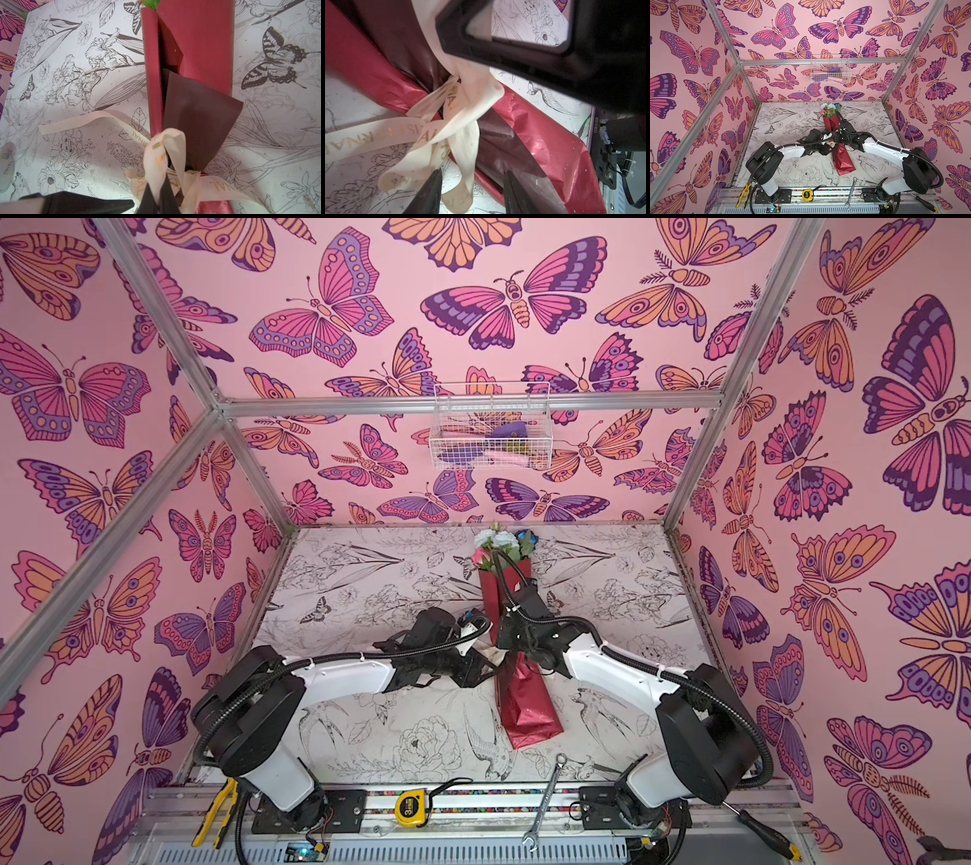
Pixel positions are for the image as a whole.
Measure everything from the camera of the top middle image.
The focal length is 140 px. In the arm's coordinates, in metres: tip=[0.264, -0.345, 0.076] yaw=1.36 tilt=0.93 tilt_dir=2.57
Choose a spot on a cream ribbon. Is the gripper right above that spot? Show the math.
Cream ribbon: at (460, 116)
Where the gripper would land: (467, 178)
Error right in the image: about -0.018 m
Error up in the image: about 0.034 m
Image right, in the arm's axes = (cos(yaw), sin(yaw)) = (cos(1.36), sin(1.36)) = (0.209, 0.978)
Image up, in the arm's axes = (-sin(yaw), cos(yaw)) = (-0.978, 0.209)
Move = error right * image right + error up * image up = -0.018 * (0.209, 0.978) + 0.034 * (-0.978, 0.209) = (-0.037, -0.010) m
New position = tip + move = (0.264, -0.345) + (-0.037, -0.010) = (0.227, -0.355) m
Distance to move = sqrt((-0.037)^2 + (-0.010)^2) = 0.038 m
Lined up (within 0.02 m)? 0.038 >= 0.02, so no
